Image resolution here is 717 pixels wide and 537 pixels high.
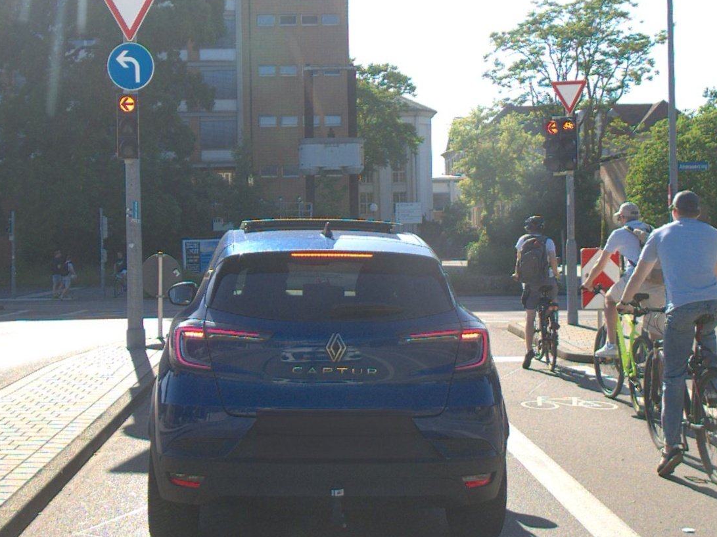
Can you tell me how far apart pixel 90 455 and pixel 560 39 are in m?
66.0

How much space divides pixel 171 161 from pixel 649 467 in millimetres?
58291

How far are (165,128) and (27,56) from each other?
790cm

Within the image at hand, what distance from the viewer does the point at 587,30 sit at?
6497cm

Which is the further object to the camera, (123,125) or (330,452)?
(123,125)

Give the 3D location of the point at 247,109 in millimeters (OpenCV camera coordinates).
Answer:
(-8309, -11344, 78895)

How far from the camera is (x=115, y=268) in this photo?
50708 mm

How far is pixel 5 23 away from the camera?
48583 millimetres

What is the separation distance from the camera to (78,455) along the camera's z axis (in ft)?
22.6

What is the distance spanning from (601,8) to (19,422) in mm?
62501

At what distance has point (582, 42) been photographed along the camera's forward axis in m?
70.8

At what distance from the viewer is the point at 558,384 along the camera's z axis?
37.0 ft

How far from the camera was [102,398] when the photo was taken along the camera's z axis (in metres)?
9.47

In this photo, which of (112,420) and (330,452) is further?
(112,420)

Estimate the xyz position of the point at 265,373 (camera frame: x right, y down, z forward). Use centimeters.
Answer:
(-42, 45, 484)

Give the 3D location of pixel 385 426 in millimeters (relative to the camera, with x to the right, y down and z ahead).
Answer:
(122, 692, 4914)

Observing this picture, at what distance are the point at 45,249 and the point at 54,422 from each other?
44828 mm

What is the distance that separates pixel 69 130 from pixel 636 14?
3630 centimetres

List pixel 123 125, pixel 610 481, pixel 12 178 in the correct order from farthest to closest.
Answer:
pixel 123 125 > pixel 12 178 > pixel 610 481

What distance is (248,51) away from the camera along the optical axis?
78.8 meters

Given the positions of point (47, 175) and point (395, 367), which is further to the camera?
point (47, 175)

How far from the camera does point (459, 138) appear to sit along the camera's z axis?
7839 centimetres

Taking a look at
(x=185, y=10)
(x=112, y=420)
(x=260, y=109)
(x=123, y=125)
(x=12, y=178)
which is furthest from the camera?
(x=260, y=109)
